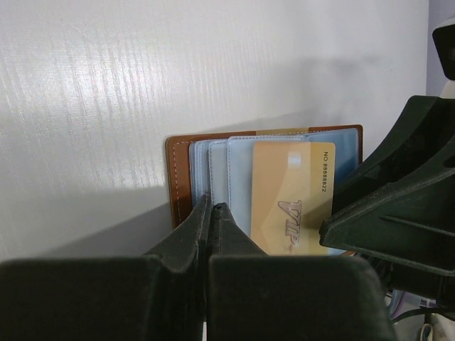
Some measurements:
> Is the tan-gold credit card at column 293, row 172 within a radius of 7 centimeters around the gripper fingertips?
yes
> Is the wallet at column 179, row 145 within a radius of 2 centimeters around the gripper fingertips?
no
